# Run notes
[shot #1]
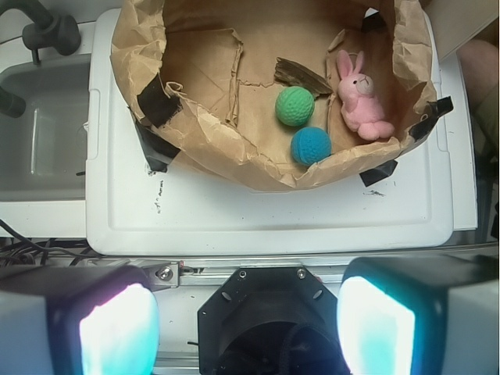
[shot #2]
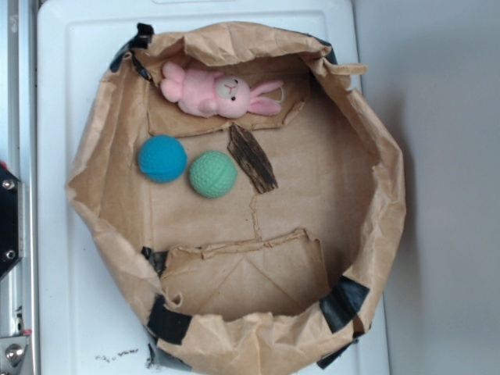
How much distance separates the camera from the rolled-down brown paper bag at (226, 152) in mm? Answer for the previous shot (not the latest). 168
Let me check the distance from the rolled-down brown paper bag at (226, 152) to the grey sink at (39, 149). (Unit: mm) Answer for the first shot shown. 314
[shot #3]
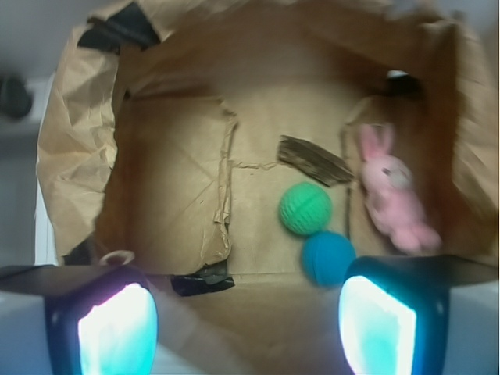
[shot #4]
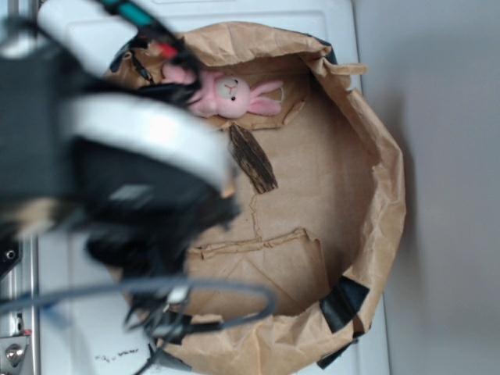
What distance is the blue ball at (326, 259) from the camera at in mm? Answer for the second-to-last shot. 185
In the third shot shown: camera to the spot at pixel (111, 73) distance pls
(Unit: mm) 122
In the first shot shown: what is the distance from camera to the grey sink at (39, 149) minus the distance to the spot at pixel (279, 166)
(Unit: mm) 50
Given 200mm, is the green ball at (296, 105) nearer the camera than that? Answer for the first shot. no
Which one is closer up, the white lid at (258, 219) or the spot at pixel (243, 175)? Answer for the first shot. spot at pixel (243, 175)
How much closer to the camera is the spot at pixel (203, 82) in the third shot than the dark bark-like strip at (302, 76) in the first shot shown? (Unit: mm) 46
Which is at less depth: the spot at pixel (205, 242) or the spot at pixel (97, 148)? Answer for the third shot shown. spot at pixel (97, 148)
